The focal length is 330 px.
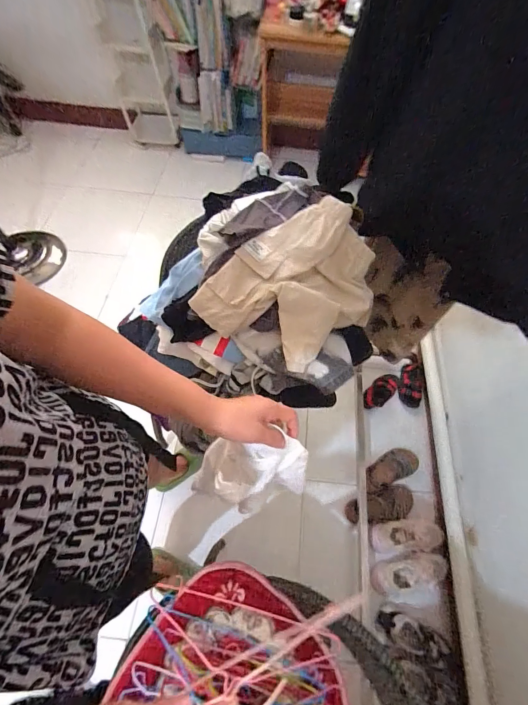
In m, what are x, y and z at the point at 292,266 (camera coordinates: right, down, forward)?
(0.056, -0.166, 0.631)

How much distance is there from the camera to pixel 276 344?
66.9 centimetres

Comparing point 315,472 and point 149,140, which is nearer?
point 315,472

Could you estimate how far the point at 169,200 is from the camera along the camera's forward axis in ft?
6.629

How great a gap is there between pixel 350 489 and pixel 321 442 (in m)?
0.192

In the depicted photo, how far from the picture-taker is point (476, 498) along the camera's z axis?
3.374 feet

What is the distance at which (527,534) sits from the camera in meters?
0.871

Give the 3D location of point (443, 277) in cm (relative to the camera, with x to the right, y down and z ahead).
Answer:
(44.0, -18.5, 77.7)

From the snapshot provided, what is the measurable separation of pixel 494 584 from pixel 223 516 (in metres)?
0.824

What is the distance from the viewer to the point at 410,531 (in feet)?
3.479

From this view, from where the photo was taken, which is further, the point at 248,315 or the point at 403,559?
the point at 403,559

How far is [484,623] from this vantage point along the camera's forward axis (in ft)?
2.839

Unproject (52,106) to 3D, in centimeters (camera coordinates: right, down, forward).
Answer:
(-125.5, -147.4, 202.3)

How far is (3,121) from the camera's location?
2032mm

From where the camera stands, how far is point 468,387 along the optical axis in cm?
110.2

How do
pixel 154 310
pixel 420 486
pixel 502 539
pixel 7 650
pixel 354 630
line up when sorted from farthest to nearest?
pixel 420 486 → pixel 502 539 → pixel 154 310 → pixel 354 630 → pixel 7 650

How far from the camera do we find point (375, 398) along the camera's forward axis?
51.02 inches

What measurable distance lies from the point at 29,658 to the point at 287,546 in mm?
1008

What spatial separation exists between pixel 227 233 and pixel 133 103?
74.04 inches

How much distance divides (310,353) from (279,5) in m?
1.609

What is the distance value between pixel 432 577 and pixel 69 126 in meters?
2.873

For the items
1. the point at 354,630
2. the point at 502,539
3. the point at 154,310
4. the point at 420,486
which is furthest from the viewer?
the point at 420,486

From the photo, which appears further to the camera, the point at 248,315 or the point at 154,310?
the point at 154,310
